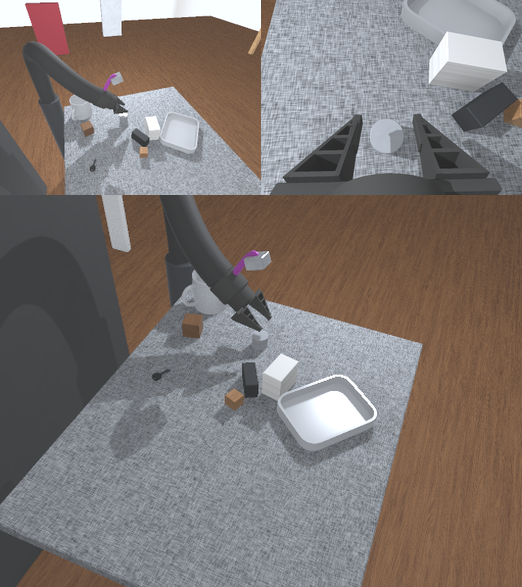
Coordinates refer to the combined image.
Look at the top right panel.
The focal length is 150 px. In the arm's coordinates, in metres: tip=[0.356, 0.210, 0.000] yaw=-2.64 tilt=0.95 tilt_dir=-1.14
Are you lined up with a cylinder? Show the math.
Cylinder: pixel (386, 136)
Where the gripper would land if it went straight down: (384, 125)
Offset right in the image ≈ 0.002 m
Offset up in the image ≈ -0.011 m
Image right, in the arm's axes = (cos(yaw), sin(yaw)) = (cos(-2.64), sin(-2.64)) = (-0.877, -0.481)
Image up, in the arm's axes = (-sin(yaw), cos(yaw)) = (0.481, -0.877)
Move = offset right × image right + offset up × image up = 0.002 × (-0.877, -0.481) + (-0.011) × (0.481, -0.877) = (-0.007, 0.009) m
Goal = tip + move = (0.356, 0.210) + (-0.007, 0.009) = (0.349, 0.219) m
Length of the move = √((-0.007)² + 0.009²) = 0.011 m
Lined up (within 0.02 m)? 0.011 < 0.02, so yes
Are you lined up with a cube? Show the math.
Cube: pixel (514, 113)
Where the gripper would land if it went straight down: (384, 125)
Offset right in the image ≈ 0.169 m
Offset up in the image ≈ 0.018 m
Image right, in the arm's axes = (cos(yaw), sin(yaw)) = (cos(-2.64), sin(-2.64)) = (-0.877, -0.481)
Image up, in the arm's axes = (-sin(yaw), cos(yaw)) = (0.481, -0.877)
Move = offset right × image right + offset up × image up = 0.169 × (-0.877, -0.481) + 0.018 × (0.481, -0.877) = (-0.140, -0.097) m
Goal = tip + move = (0.356, 0.210) + (-0.140, -0.097) = (0.216, 0.113) m
Length of the move = √((-0.140)² + (-0.097)²) = 0.170 m
Lined up (within 0.02 m)? 0.170 ≥ 0.02, so no
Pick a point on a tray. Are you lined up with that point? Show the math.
Tray: pixel (458, 18)
Where the gripper would land if it went straight down: (384, 125)
Offset right in the image ≈ 0.134 m
Offset up in the image ≈ 0.195 m
Image right, in the arm's axes = (cos(yaw), sin(yaw)) = (cos(-2.64), sin(-2.64)) = (-0.877, -0.481)
Image up, in the arm's axes = (-sin(yaw), cos(yaw)) = (0.481, -0.877)
Move = offset right × image right + offset up × image up = 0.134 × (-0.877, -0.481) + 0.195 × (0.481, -0.877) = (-0.024, -0.235) m
Goal = tip + move = (0.356, 0.210) + (-0.024, -0.235) = (0.332, -0.025) m
Length of the move = √((-0.024)² + (-0.235)²) = 0.236 m
Lined up (within 0.02 m)? 0.236 ≥ 0.02, so no
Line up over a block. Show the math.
Block: pixel (466, 62)
Where the gripper would land if it went straight down: (384, 125)
Offset right in the image ≈ 0.086 m
Offset up in the image ≈ 0.063 m
Image right, in the arm's axes = (cos(yaw), sin(yaw)) = (cos(-2.64), sin(-2.64)) = (-0.877, -0.481)
Image up, in the arm's axes = (-sin(yaw), cos(yaw)) = (0.481, -0.877)
Move = offset right × image right + offset up × image up = 0.086 × (-0.877, -0.481) + 0.063 × (0.481, -0.877) = (-0.045, -0.097) m
Goal = tip + move = (0.356, 0.210) + (-0.045, -0.097) = (0.311, 0.113) m
Length of the move = √((-0.045)² + (-0.097)²) = 0.107 m
Lined up before the move (within 0.02 m)? 0.107 ≥ 0.02, so no
